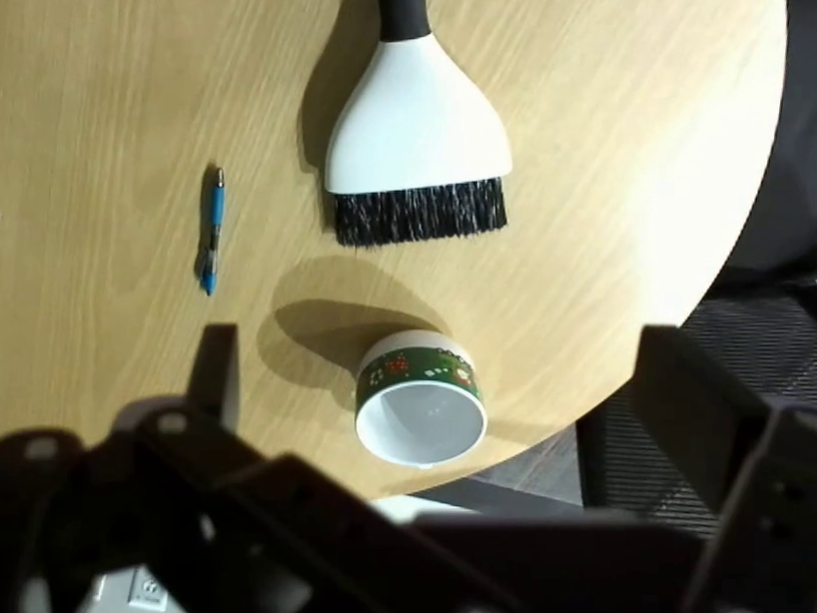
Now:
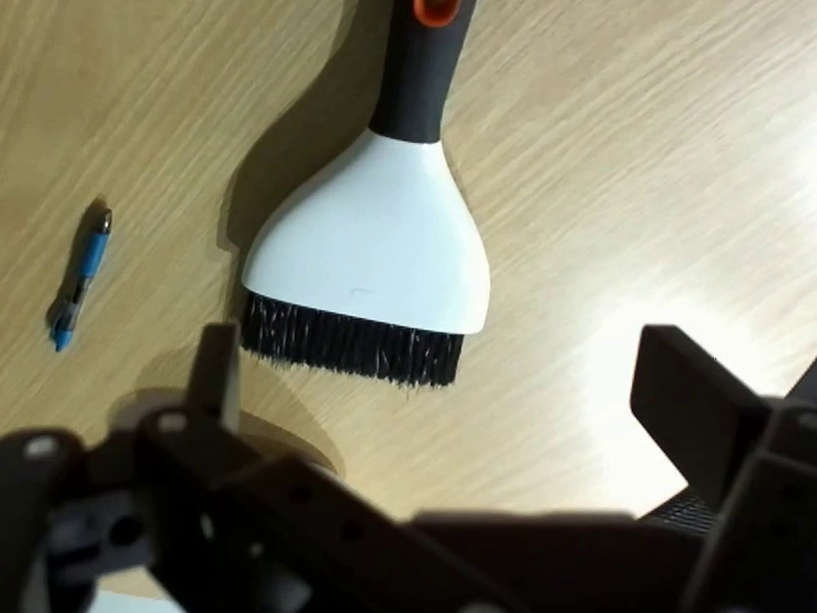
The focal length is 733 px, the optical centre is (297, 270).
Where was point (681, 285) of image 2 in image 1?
[651, 86]
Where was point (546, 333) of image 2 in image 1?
[564, 161]
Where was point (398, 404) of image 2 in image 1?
[473, 258]
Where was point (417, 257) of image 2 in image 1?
[446, 128]
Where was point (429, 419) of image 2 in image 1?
[502, 264]
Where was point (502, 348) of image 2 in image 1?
[536, 185]
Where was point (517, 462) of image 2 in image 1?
[583, 280]
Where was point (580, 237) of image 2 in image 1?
[560, 75]
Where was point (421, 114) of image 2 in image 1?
[412, 19]
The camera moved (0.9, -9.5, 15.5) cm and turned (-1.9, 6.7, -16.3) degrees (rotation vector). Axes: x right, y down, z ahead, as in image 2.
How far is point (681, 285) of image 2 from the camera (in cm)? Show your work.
Same point in image 1: (651, 86)
Lens distortion: small
Corrected for the turn = (651, 86) rotated by (1.9, -6.7, 16.3) degrees = (592, 161)
Shift in y = 161 - 285 = -124 px
Pixels from centre = 161 - 270 = -109 px
Depth = (focal length * move down - pixels from centre * move ahead) / shift = (733 * (-9.5) - (-109) * 15.5) / (-124) = (-6963.5 - (-1689.5)) / (-124) = -5274 / (-124) = 42.5 cm
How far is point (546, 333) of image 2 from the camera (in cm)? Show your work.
Same point in image 1: (564, 161)
Lens distortion: small
Corrected for the turn = (564, 161) rotated by (1.9, -6.7, 16.3) degrees = (495, 206)
Shift in y = 206 - 333 = -127 px
Pixels from centre = 206 - 270 = -64 px
Depth = (focal length * move down - pixels from centre * move ahead) / shift = (733 * (-9.5) - (-64) * 15.5) / (-127) = (-6963.5 - (-992)) / (-127) = -5971.5 / (-127) = 47.0 cm
